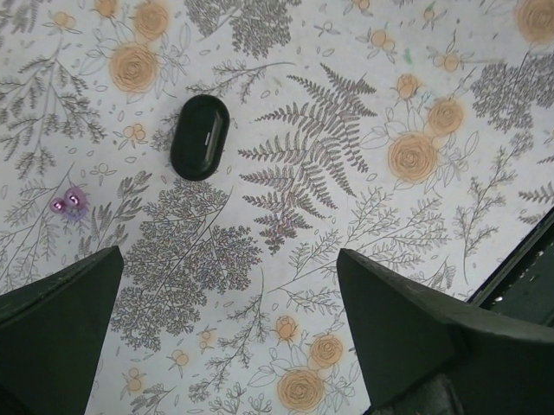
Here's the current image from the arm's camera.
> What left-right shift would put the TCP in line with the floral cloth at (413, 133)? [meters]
Right 0.147 meters
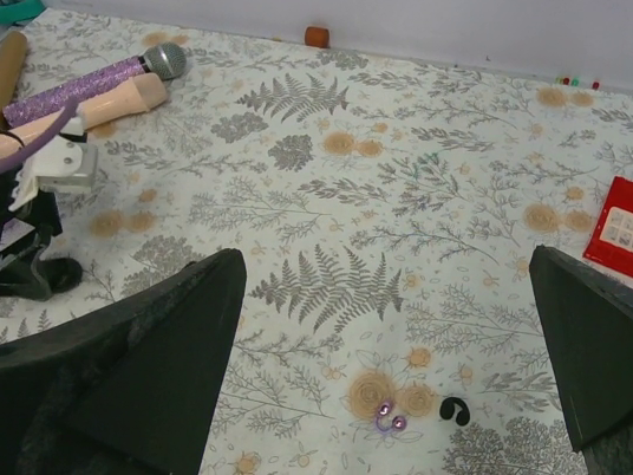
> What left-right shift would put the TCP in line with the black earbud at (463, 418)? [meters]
Right 0.064 meters
